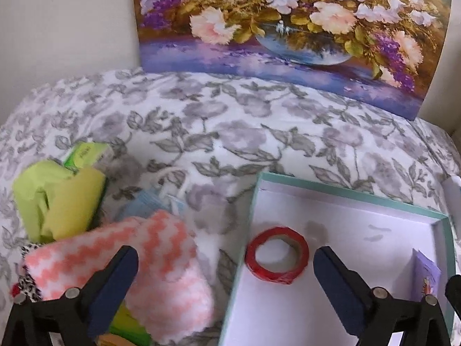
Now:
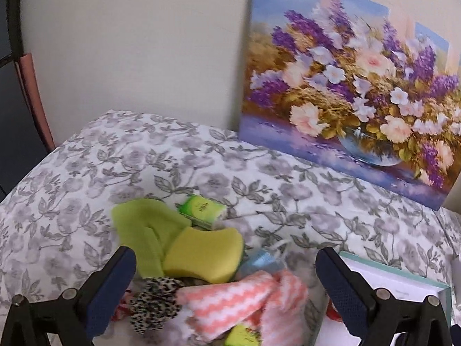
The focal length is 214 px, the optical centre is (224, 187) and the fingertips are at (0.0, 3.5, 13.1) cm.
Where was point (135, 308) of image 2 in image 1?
[20, 284]
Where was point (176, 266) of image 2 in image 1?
[47, 228]
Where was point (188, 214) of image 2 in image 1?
[71, 166]
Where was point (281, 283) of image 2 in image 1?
[135, 233]
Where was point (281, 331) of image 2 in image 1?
[170, 303]
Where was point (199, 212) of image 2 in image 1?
[79, 159]
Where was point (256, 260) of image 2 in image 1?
[133, 203]
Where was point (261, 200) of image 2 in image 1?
[157, 129]
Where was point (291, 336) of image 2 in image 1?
[190, 309]
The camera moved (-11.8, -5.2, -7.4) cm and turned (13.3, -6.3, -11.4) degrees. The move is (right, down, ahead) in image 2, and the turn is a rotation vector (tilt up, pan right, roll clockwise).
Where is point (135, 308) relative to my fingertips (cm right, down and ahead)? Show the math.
In image 1: (20, 284)
Lens distortion: too large to triangulate
Depth by eye ≈ 20.9 cm
Right of the camera ≈ -10.6 cm
Down from the camera ≈ 14.4 cm
Offset = (right, down, depth) - fingertips = (-10.6, 14.4, 20.9) - (0.0, 3.5, 13.1) = (-10.6, 10.9, 7.8) cm
Would closing now pinch that exact spot? no
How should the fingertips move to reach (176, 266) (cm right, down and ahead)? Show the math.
In image 1: (47, 228)
Lens distortion: too large to triangulate
Depth by eye ≈ 25.0 cm
Right of the camera ≈ -6.1 cm
Down from the camera ≈ 9.8 cm
Offset = (right, down, depth) - fingertips = (-6.1, 9.8, 25.0) - (0.0, 3.5, 13.1) = (-6.1, 6.3, 11.9) cm
Would closing now pinch that exact spot? no
